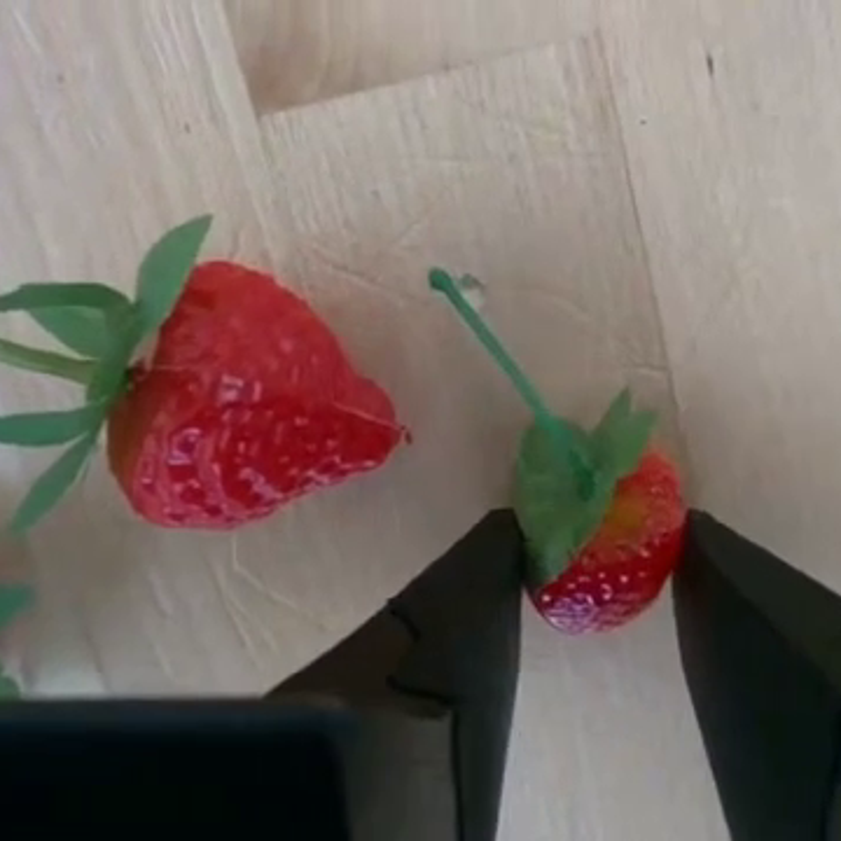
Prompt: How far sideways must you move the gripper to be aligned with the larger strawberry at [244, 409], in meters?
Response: Probably 0.041 meters to the left.

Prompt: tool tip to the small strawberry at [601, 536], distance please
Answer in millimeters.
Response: The fingertips are 17 millimeters from the small strawberry at [601, 536].

